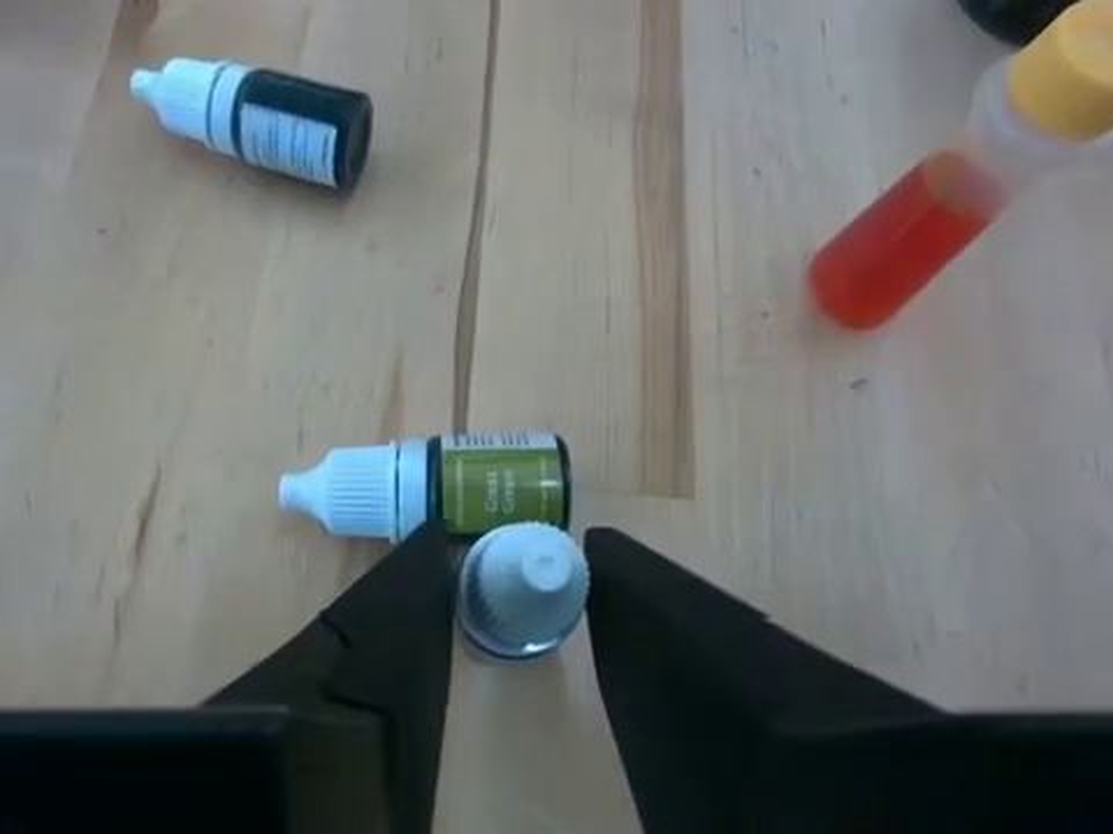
So how long's the small bottle located at (277, 119)?
=> 0.050 metres.
need width of the small bottle located at (277, 119)
=> 0.017 metres.
Compute the depth of the yellow cap located at (1097, 61) in camera coordinates.
=> 0.096 metres.
Which is closer to where the photo was taken from, the white cap located at (525, 571) or the small bottle located at (277, 119)?
=> The white cap.
Estimate, in the real 3D scene, the distance from the small bottle located at (277, 119) to the yellow cap located at (1097, 61).
=> 0.127 metres.
